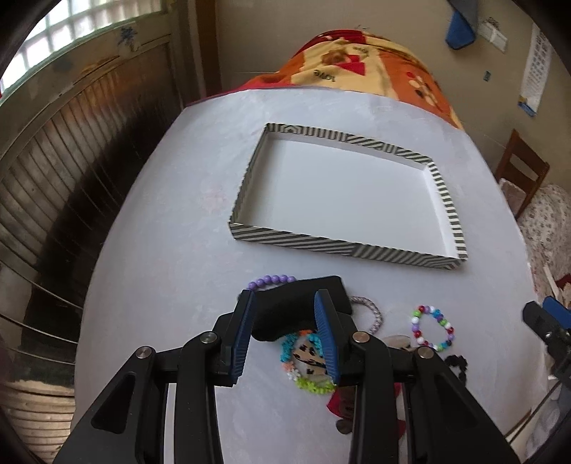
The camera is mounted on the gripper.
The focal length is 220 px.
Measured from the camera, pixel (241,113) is 0.39m away.
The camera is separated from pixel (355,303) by 0.23m.
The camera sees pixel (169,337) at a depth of 0.20m.
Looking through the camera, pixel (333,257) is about 0.26m away.
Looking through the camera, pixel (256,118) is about 0.38m away.
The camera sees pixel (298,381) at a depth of 0.18m.
